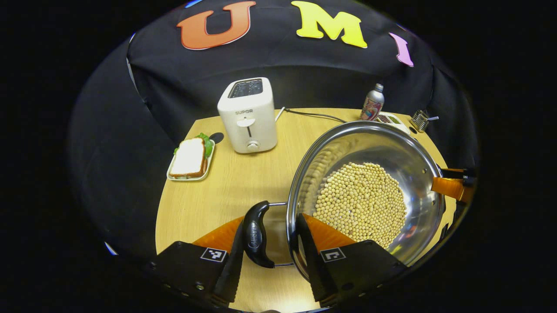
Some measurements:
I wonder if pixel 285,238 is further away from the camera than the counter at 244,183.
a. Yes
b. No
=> b
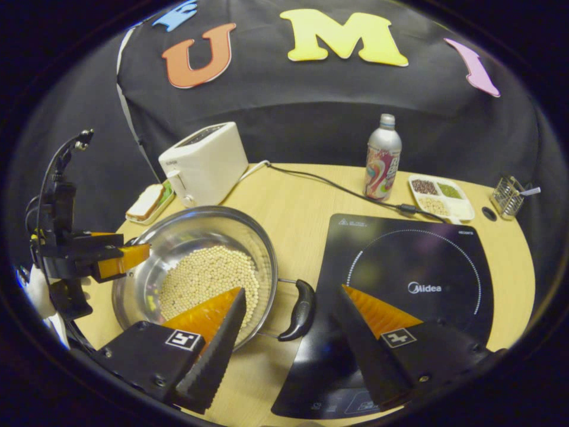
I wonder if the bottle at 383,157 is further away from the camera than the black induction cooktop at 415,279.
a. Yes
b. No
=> a
